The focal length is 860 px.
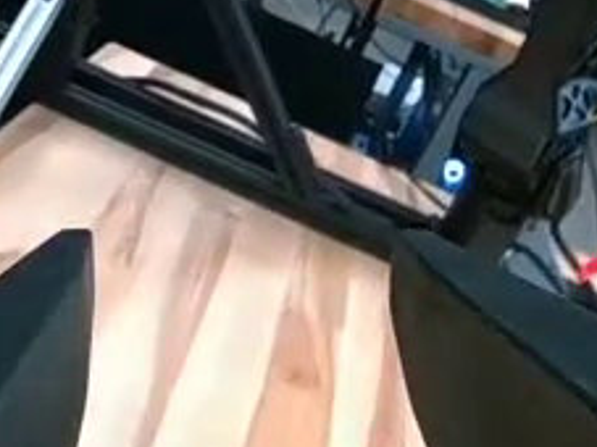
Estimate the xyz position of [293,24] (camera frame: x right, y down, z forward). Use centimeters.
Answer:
(-1.3, -39.0, 165.5)

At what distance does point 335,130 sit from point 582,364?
5.341ft

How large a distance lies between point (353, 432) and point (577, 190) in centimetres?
27.7

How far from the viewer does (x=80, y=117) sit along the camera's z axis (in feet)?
2.139

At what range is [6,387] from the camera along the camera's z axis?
0.065 meters

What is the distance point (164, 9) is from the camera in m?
1.640

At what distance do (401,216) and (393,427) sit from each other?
23.4 cm

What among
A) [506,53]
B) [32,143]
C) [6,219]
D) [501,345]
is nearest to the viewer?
[501,345]

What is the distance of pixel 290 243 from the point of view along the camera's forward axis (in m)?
0.638

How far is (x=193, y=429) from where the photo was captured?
43.8cm

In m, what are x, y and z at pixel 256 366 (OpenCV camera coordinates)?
(-0.026, 0.081, 0.502)

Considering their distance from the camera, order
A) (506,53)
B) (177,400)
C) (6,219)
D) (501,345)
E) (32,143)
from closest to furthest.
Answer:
(501,345)
(177,400)
(6,219)
(32,143)
(506,53)

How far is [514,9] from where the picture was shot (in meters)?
1.816

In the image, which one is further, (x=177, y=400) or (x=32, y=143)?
(x=32, y=143)

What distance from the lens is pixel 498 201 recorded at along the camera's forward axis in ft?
2.160

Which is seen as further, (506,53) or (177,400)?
(506,53)

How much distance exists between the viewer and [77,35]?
627mm

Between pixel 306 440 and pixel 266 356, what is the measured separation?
0.201ft

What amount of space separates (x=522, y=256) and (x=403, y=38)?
1.048 m

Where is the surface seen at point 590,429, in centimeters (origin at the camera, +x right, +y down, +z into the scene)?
(2.2, 1.6, 7.2)

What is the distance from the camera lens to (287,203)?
26.17 inches

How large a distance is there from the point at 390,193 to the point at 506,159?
0.508 ft

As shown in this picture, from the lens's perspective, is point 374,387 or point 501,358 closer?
point 501,358
